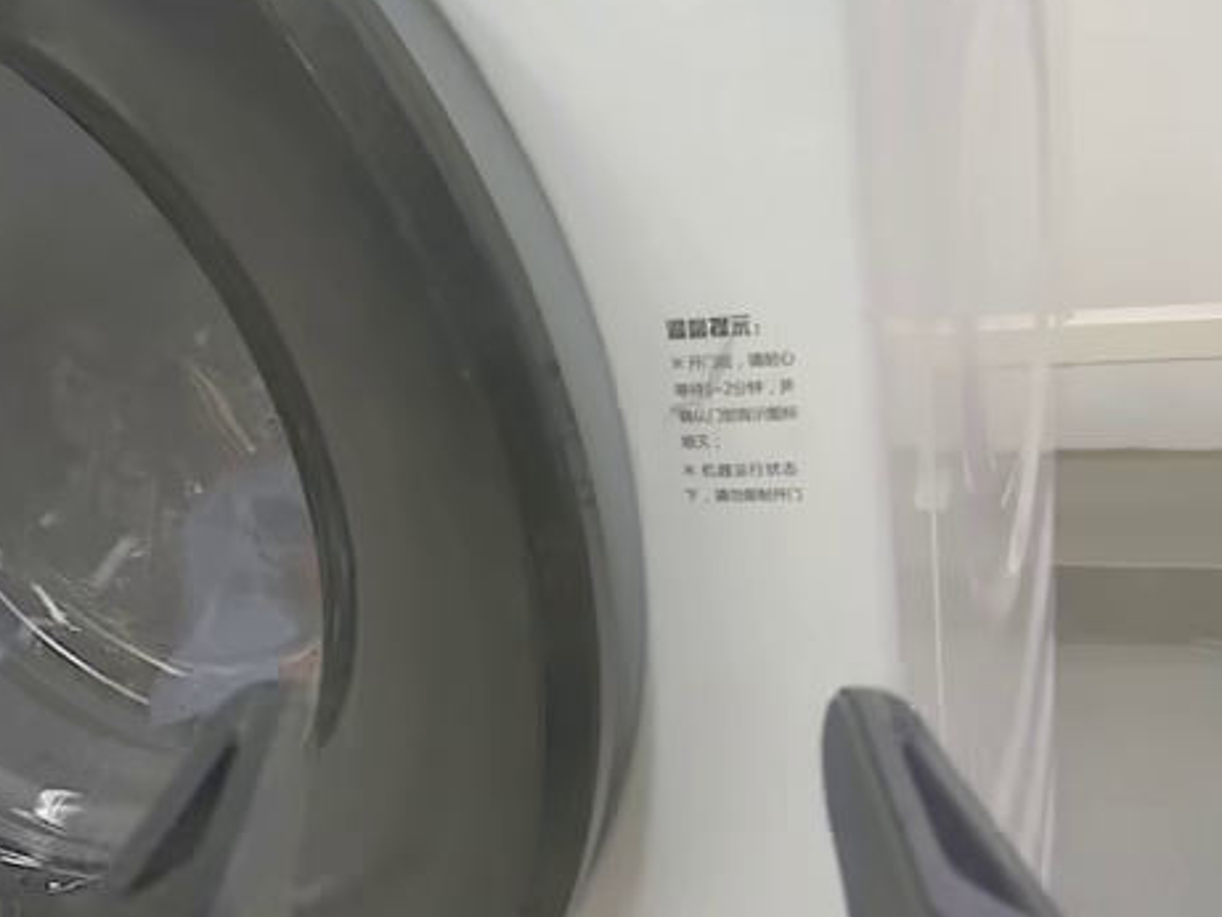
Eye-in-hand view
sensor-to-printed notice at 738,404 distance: 0.303 m
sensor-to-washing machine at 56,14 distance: 0.304 m
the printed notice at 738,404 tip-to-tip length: 0.046 m
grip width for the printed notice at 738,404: 0.030 m
